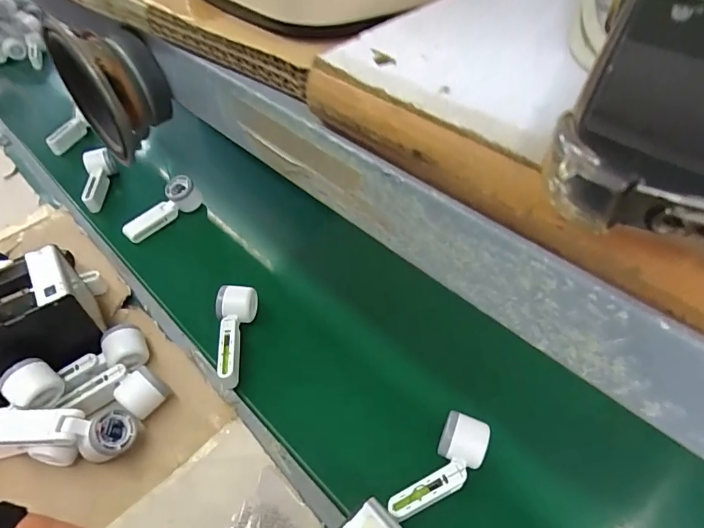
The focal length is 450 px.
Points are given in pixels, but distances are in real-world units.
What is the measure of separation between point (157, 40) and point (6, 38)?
89.37 inches

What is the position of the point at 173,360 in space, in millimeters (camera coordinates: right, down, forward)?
(-283, 153, 708)

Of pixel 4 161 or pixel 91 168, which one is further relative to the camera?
pixel 4 161

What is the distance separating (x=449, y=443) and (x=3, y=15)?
8.194 ft

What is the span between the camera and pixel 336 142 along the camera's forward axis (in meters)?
0.127

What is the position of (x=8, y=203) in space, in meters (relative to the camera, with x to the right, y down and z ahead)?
(-0.823, -0.146, 1.069)

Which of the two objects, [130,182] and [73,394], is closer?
[73,394]

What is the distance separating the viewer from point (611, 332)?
96mm

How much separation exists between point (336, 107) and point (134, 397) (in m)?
0.647

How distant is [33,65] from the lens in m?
1.722

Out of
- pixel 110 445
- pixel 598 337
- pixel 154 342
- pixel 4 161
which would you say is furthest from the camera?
pixel 4 161

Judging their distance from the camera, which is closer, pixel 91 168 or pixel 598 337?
pixel 598 337

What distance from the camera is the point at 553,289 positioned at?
3.90 inches

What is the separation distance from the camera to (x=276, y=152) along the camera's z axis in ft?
0.506

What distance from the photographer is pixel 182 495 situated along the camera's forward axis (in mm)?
583

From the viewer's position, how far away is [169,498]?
1.911 ft

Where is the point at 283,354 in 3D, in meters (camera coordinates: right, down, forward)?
(-0.118, 0.156, 0.766)

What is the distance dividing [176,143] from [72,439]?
0.824 m

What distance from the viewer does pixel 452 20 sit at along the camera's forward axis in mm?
148

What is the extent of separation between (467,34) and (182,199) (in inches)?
35.14

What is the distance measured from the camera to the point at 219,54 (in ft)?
0.495

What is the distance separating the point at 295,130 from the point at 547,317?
0.090 metres

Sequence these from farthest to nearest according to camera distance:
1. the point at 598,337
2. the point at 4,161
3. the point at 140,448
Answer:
the point at 4,161 → the point at 140,448 → the point at 598,337
